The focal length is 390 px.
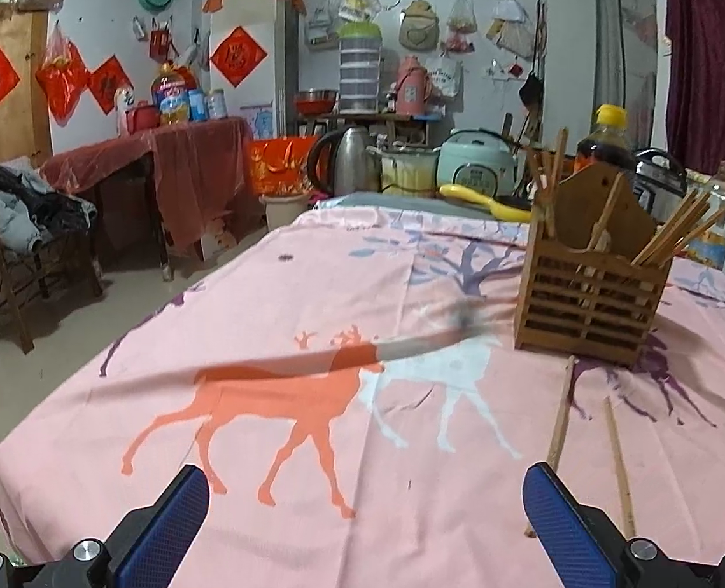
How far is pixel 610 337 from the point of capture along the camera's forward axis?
1.122 feet

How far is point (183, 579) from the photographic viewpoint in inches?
6.16

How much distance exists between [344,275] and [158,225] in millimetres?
1563

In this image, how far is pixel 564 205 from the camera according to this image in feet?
1.179

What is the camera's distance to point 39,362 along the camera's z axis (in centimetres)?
117.7

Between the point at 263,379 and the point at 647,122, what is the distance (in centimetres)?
263.6

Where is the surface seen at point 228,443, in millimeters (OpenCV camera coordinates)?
(-98, 105, 257)

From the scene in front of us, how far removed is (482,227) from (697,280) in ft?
1.577

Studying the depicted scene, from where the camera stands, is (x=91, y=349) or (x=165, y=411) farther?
(x=91, y=349)

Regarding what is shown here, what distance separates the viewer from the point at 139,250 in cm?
226.8

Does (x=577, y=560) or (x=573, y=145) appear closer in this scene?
(x=577, y=560)

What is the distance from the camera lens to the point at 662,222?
0.829 metres

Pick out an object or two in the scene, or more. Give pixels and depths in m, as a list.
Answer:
- pink deer-print tablecloth (302, 524): 0.200 m
- brown slatted wooden holder (592, 311): 0.337 m
- sauce bottle (605, 142): 0.347 m

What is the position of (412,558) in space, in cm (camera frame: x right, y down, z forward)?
(2.8, 14.5, 18.0)

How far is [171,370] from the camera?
0.316 meters

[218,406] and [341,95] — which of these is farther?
[341,95]

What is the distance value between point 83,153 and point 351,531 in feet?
6.503

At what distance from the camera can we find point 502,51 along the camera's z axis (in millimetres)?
2043
